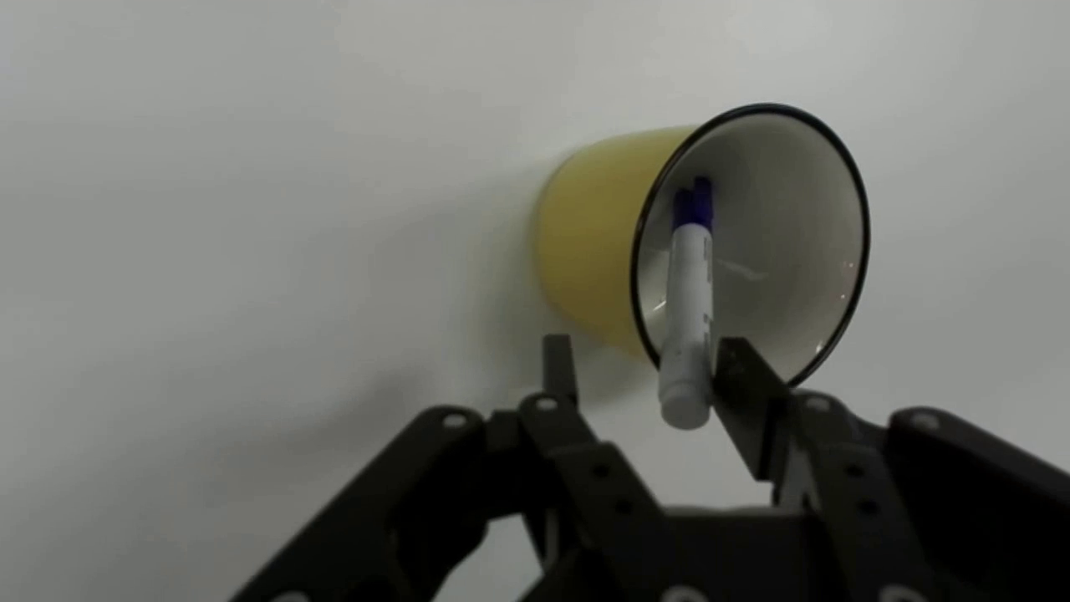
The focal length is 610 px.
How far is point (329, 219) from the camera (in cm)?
21.3
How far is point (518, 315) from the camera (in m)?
0.249
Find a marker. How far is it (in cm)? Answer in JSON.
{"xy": [685, 395], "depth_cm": 16.5}
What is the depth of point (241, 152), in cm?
19.8
